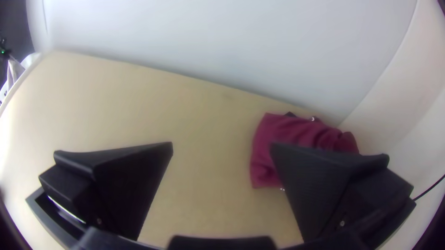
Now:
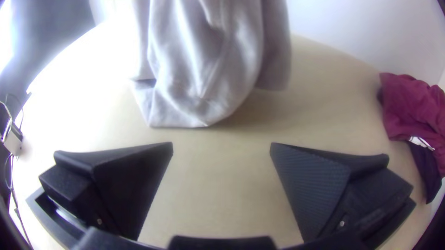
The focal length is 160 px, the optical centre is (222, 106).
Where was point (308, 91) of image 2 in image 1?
hidden
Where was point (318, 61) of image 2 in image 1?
[191, 112]
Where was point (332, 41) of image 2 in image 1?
[228, 71]
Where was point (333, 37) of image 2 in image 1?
[229, 67]
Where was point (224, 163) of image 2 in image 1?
hidden
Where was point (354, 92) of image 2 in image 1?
[221, 144]
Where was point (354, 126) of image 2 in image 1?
[207, 181]
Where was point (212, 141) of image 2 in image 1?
hidden
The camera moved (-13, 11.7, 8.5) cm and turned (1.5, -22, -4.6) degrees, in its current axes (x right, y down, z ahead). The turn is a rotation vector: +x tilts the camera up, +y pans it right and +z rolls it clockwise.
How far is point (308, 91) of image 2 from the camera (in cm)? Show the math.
Match in image 1: hidden, so can't triangulate
Depth ≈ 21.8 cm
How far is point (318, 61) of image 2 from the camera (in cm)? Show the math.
Match in image 1: (191, 112)
Lens distortion: too large to triangulate
Depth ≈ 27.7 cm
